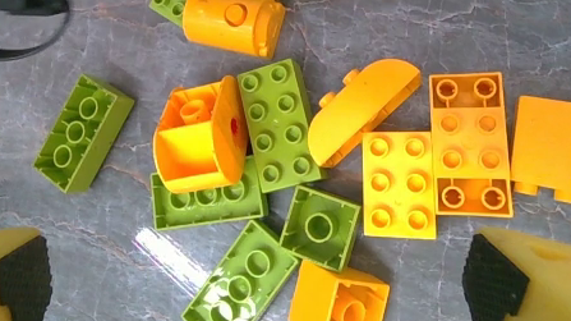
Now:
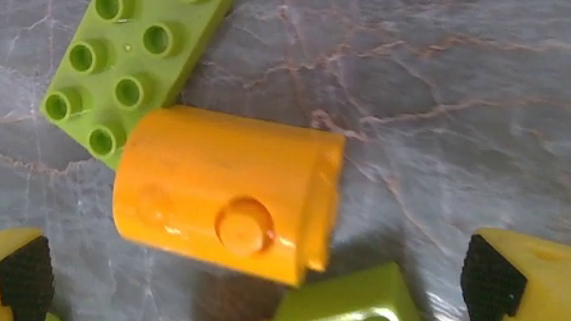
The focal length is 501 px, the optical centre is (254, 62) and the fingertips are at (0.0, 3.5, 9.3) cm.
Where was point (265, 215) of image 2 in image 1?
[244, 9]
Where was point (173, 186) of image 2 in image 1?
[210, 0]
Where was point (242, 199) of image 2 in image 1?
[237, 4]
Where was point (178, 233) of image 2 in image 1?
[208, 17]
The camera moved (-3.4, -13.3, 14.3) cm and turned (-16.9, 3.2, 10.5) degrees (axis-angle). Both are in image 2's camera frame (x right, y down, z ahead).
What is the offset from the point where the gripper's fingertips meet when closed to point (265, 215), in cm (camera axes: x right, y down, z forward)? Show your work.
In image 1: (244, 9)
Lens distortion: small
With the camera's turn undone = (244, 9) rotated by (16.9, -3.2, -10.5) degrees = (189, -144)
Parallax in y = -144 - 215 = -359 px
Pixels from centre = -144 - 62 = -206 px
Depth = (focal length × move down - pixels from centre × move ahead) / parallax = (501 × (-13.3) - (-206) × 14.3) / (-359) = (-6663.3 - (-2945.8)) / (-359) = -3717.5 / (-359) = 10.4 cm
Right of the camera = (x - centre x) × depth / focal length = (265 - 254) × 10.4 / 501 = 0.2 cm
Down from the camera = (y - centre y) × depth / focal length = (215 - 62) × 10.4 / 501 = 3.2 cm
From the fingertips = (right, down, depth) - fingertips = (0.2, 3.2, 10.4) - (0.0, 3.5, 9.3) = (0.2, -0.3, 1.1) cm
Would closing now pinch that exact spot? maybe
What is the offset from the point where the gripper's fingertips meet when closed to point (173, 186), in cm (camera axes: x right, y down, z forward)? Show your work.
In image 1: (210, 0)
Lens distortion: small
With the camera's turn undone = (210, 0) rotated by (16.9, -3.2, -10.5) degrees = (151, -148)
Parallax in y = -148 - 186 = -334 px
Pixels from centre = -148 - 62 = -210 px
Depth = (focal length × move down - pixels from centre × move ahead) / parallax = (501 × (-13.3) - (-210) × 14.3) / (-334) = (-6663.3 - (-3003)) / (-334) = -3660.3 / (-334) = 11.0 cm
Right of the camera = (x - centre x) × depth / focal length = (173 - 254) × 11.0 / 501 = -1.8 cm
Down from the camera = (y - centre y) × depth / focal length = (186 - 62) × 11.0 / 501 = 2.7 cm
From the fingertips = (right, down, depth) - fingertips = (-1.8, 2.7, 11.0) - (0.0, 3.5, 9.3) = (-1.8, -0.8, 1.7) cm
Would closing now pinch that exact spot? no
